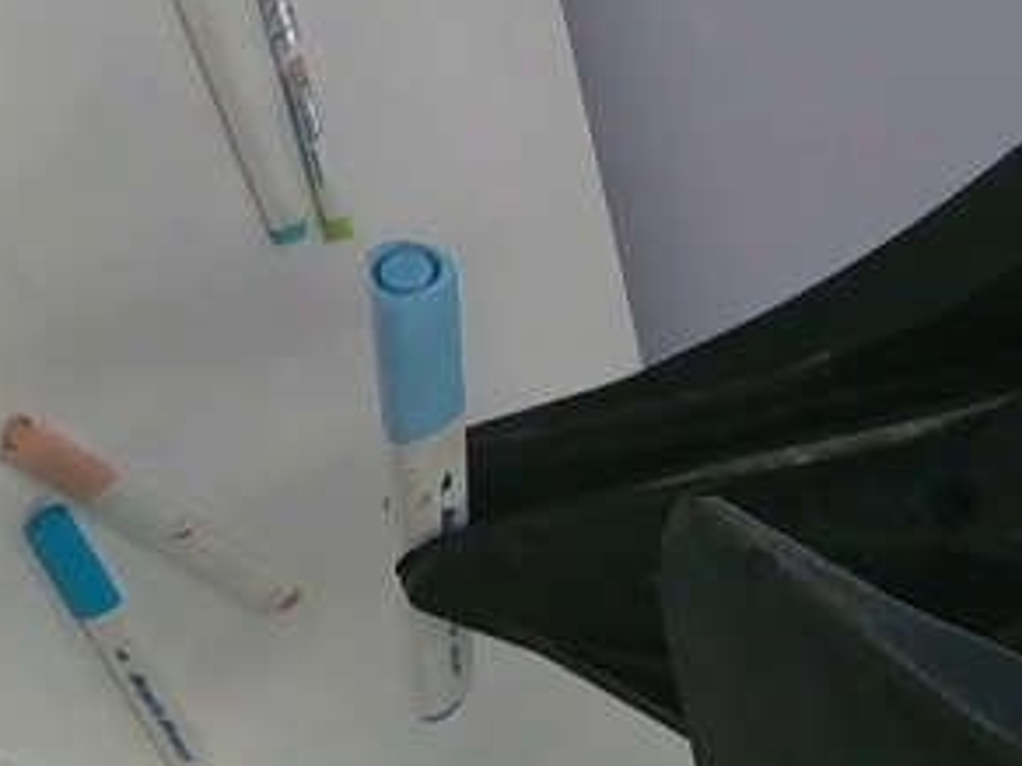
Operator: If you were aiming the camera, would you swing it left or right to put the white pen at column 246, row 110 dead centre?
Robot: left
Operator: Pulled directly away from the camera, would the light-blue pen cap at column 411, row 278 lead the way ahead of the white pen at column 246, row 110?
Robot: no
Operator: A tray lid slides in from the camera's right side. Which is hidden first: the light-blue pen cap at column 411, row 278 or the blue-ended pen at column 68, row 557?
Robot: the light-blue pen cap
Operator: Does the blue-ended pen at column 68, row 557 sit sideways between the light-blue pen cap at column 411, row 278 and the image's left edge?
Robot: yes
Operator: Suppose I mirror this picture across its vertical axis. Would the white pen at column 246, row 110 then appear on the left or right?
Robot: right
